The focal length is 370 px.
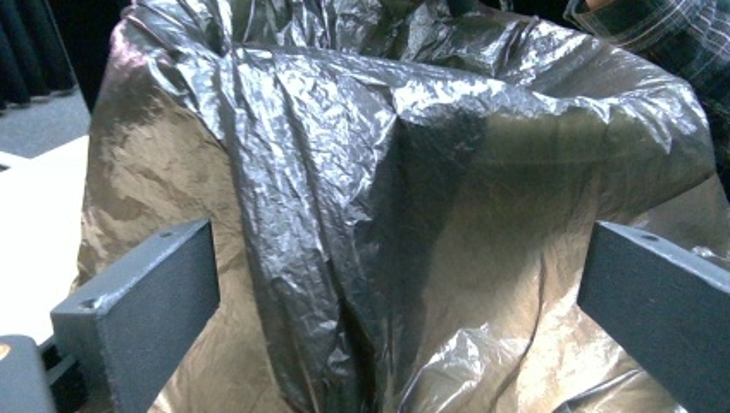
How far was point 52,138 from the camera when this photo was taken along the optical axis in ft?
5.639

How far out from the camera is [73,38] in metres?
1.236

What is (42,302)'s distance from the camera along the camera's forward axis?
259 mm

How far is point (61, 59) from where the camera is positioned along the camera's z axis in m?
2.057

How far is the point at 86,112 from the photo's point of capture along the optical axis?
6.496 ft

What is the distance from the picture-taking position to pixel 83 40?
1.263 meters

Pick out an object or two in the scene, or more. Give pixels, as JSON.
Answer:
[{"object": "bag", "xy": [388, 172]}]

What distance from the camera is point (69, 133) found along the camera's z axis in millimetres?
1774

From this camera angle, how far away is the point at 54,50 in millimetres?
2016
